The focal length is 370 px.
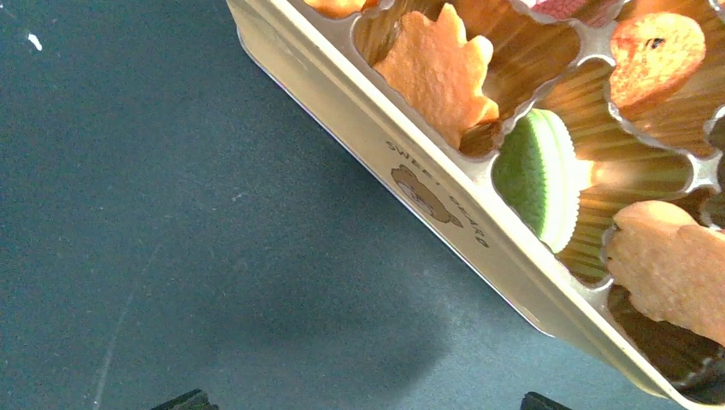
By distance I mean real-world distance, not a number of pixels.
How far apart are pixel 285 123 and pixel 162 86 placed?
42 mm

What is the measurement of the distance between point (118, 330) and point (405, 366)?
0.326ft

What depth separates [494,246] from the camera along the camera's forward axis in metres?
0.096

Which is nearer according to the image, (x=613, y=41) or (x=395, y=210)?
(x=613, y=41)

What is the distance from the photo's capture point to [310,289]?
13.1 cm

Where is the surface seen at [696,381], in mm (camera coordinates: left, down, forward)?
(-88, 46, 98)

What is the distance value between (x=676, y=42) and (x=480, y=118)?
65mm

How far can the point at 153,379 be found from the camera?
0.407ft

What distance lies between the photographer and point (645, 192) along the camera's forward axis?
0.100 metres

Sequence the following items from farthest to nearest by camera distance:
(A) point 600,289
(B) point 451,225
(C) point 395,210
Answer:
1. (C) point 395,210
2. (B) point 451,225
3. (A) point 600,289

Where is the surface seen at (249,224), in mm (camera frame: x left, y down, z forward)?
(40, 6, 128)

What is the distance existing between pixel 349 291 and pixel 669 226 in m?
0.096

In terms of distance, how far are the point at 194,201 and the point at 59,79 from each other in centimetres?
5.8

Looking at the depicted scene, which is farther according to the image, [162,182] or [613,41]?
[162,182]

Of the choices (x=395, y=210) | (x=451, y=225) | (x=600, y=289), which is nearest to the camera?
(x=600, y=289)

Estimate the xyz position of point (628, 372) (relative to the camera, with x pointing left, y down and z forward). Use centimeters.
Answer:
(-6.8, 4.3, 9.5)

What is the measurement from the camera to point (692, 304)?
99 millimetres

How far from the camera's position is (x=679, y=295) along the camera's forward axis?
0.330ft

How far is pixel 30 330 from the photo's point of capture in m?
0.119

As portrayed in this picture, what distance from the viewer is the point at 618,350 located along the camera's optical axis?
3.49 inches

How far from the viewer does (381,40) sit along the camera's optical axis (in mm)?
98

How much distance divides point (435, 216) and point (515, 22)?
0.058m
